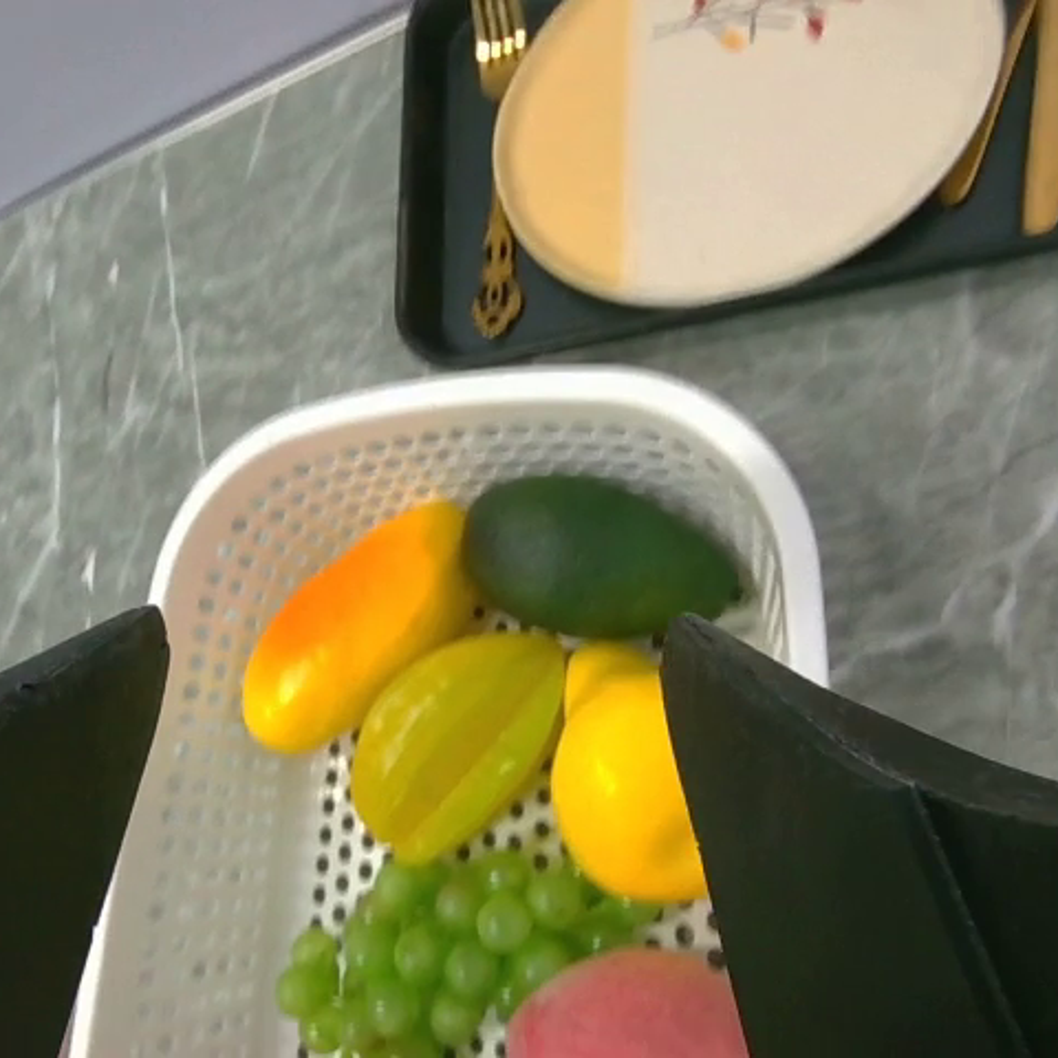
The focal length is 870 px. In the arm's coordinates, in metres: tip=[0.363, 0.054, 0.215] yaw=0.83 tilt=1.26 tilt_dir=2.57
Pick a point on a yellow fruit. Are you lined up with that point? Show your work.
Yellow fruit: at (620, 799)
Spot straight below the gripper: (625, 719)
Gap right in the picture ≈ -0.002 m
Gap up in the picture ≈ -0.023 m
Picture right, in the arm's axes = (cos(yaw), sin(yaw)) = (cos(0.83), sin(0.83)) = (0.675, 0.738)
Picture up, in the arm's axes = (-sin(yaw), cos(yaw)) = (-0.738, 0.675)
Move = gap right · picture right + gap up · picture up = -0.002 · (0.675, 0.738) + (-0.023) · (-0.738, 0.675) = (0.016, -0.017) m
New position = tip + move = (0.363, 0.054) + (0.016, -0.017) = (0.379, 0.037) m
Distance to move = √(0.016² + (-0.017)²) = 0.023 m
Lined up (within 0.02 m)? 0.023 ≥ 0.02, so no
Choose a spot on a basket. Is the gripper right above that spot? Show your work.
Basket: at (247, 847)
Spot straight below the gripper: (625, 719)
Gap right in the picture ≈ -0.172 m
Gap up in the picture ≈ -0.038 m
Picture right, in the arm's axes = (cos(yaw), sin(yaw)) = (cos(0.83), sin(0.83)) = (0.675, 0.738)
Picture up, in the arm's axes = (-sin(yaw), cos(yaw)) = (-0.738, 0.675)
Move = gap right · picture right + gap up · picture up = -0.172 · (0.675, 0.738) + (-0.038) · (-0.738, 0.675) = (-0.088, -0.153) m
New position = tip + move = (0.363, 0.054) + (-0.088, -0.153) = (0.275, -0.099) m
Distance to move = √((-0.088)² + (-0.153)²) = 0.177 m
Lined up (within 0.02 m)? 0.177 ≥ 0.02, so no
